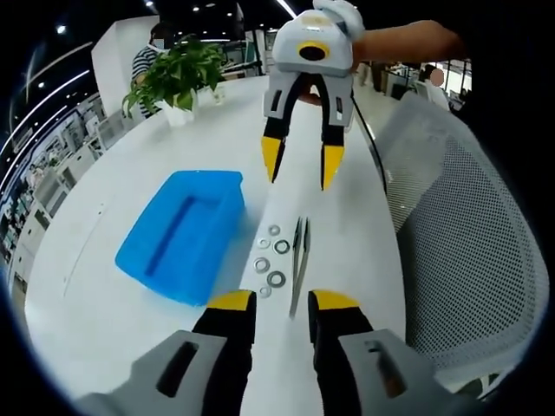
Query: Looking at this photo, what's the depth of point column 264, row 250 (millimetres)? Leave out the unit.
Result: 210
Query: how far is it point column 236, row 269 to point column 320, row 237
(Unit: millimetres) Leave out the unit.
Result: 105
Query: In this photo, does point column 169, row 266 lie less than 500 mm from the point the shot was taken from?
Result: yep
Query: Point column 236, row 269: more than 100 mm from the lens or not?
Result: yep
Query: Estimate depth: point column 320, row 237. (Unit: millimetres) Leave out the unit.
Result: 215
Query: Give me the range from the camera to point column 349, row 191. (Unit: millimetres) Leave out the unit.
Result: 264
